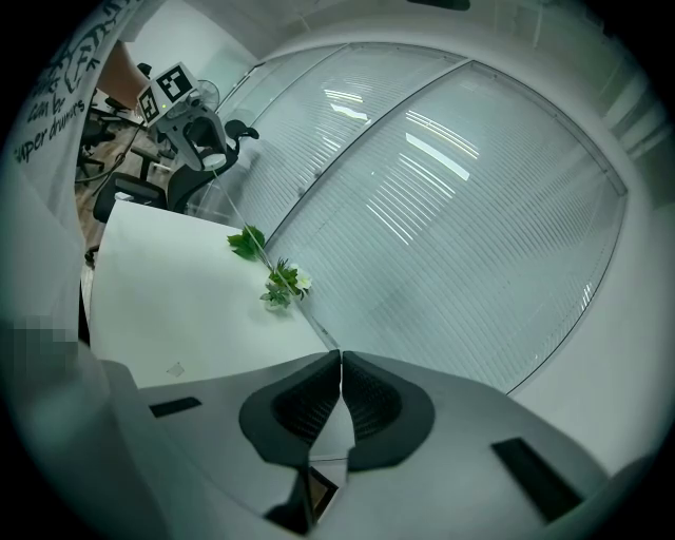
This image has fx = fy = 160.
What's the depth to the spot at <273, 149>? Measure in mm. It's about 848 mm away.
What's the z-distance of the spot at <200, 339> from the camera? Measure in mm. It's 277 mm away.
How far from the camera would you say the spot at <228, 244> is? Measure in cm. 56.6 cm or so.
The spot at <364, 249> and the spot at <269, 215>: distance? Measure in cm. Close to 56.3 cm.
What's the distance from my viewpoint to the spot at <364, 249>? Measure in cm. Approximately 56.9 cm.
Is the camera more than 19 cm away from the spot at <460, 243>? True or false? True.
